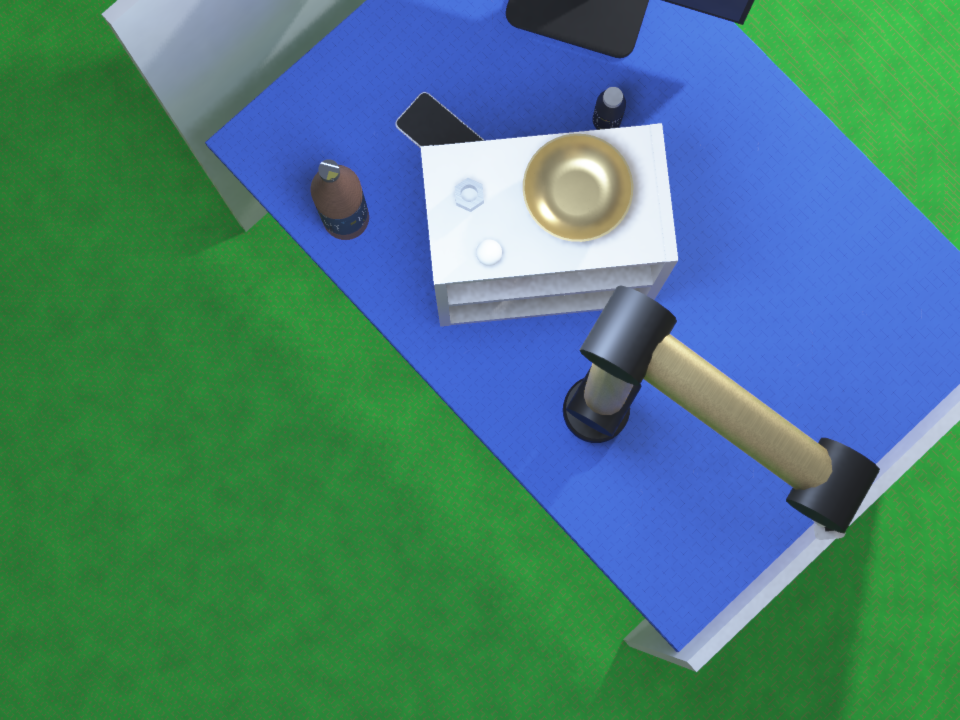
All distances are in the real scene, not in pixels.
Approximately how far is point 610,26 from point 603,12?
2.6cm

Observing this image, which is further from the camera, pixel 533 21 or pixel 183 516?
pixel 183 516

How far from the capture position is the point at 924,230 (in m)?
2.623

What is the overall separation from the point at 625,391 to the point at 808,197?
2.180ft

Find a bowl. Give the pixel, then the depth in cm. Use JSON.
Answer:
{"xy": [577, 187], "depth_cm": 225.5}

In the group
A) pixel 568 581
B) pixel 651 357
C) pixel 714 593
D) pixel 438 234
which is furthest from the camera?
pixel 568 581

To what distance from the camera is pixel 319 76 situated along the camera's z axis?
265.8 cm

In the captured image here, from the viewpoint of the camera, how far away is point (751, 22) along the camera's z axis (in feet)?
11.825

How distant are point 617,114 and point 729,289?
334 mm

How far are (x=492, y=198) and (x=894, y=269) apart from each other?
0.745 metres

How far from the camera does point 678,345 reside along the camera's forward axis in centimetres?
186.5

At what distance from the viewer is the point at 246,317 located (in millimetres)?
3511

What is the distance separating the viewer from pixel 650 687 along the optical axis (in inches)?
133.95

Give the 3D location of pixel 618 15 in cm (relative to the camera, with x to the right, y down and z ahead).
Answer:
(22.7, -56.4, 266.2)

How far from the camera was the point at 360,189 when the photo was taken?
244.0 cm

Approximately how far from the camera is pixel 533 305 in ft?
8.492

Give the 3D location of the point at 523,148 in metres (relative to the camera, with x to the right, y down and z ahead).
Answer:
(0.061, -0.295, 2.267)

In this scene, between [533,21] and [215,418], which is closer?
[533,21]
